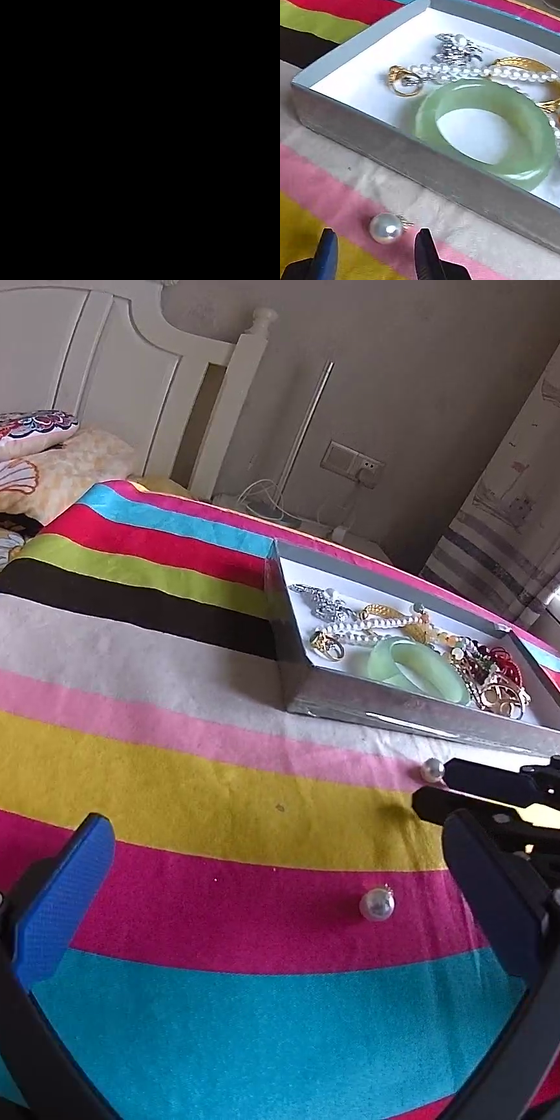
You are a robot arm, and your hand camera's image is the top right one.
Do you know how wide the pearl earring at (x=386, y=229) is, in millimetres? 15 mm
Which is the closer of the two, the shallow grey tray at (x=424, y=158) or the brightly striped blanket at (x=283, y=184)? the shallow grey tray
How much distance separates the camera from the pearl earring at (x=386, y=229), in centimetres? 12.6 cm
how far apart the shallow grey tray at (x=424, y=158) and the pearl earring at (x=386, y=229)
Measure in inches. 1.3 in
